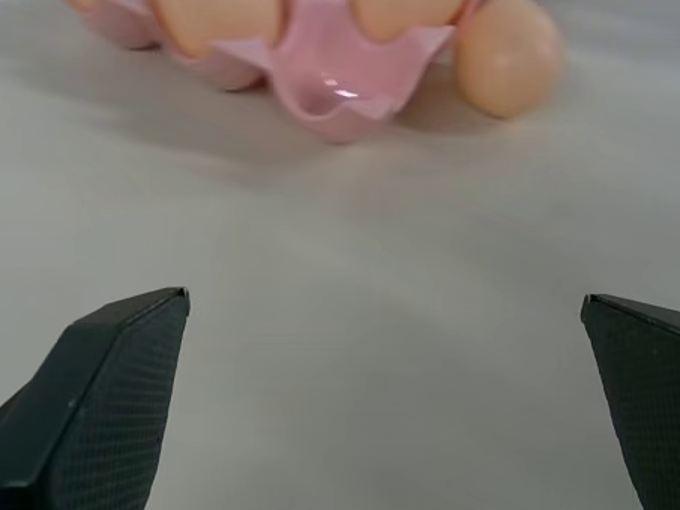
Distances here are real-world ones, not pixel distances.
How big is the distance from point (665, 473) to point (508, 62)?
0.599 ft

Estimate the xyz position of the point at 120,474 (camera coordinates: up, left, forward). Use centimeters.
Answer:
(-2.7, 2.7, 7.1)

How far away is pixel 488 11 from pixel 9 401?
223mm

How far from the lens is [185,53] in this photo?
0.216 meters

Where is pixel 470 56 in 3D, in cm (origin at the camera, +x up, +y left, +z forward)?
(7.7, -5.0, 23.0)

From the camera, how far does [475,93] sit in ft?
0.766

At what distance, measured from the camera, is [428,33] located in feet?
0.711

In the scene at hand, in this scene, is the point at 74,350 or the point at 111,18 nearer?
the point at 74,350

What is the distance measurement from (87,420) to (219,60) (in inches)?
6.78

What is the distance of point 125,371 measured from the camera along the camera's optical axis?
0.073 m

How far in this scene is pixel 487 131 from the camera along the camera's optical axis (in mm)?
236

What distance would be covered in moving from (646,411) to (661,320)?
0.043 ft

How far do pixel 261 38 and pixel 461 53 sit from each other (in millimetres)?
78

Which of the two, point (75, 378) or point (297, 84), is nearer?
point (75, 378)

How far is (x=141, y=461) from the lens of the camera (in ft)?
0.260

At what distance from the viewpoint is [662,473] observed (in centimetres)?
7.7

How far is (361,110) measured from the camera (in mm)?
204

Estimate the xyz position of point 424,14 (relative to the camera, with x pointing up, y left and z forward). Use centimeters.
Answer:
(8.9, -3.1, 22.1)

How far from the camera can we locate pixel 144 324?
3.21 inches

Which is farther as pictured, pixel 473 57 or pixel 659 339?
pixel 473 57

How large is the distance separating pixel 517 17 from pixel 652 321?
0.180 m
